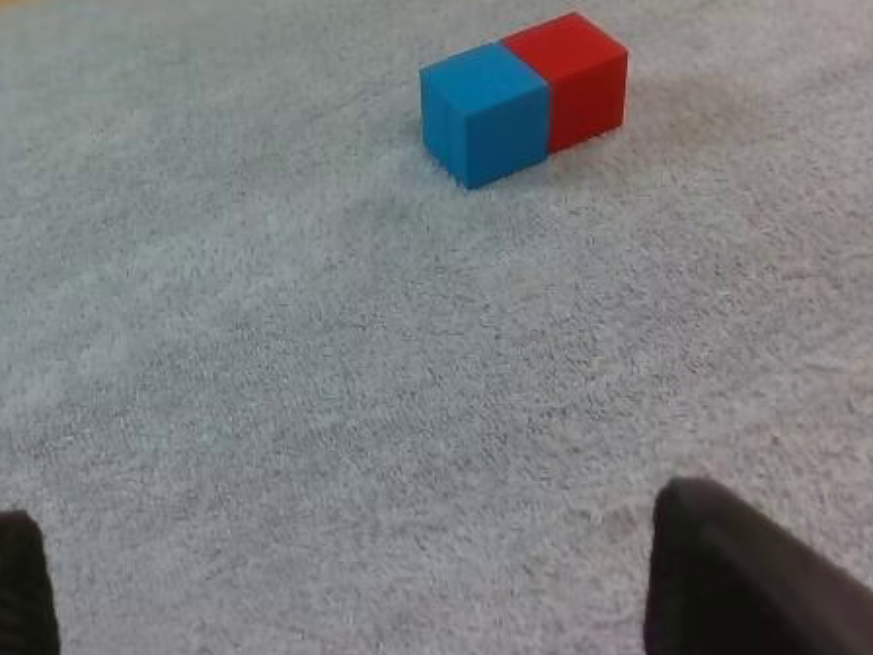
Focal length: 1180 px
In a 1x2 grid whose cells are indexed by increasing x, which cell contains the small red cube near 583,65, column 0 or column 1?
column 1
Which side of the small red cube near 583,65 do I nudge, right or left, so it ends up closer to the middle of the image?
right
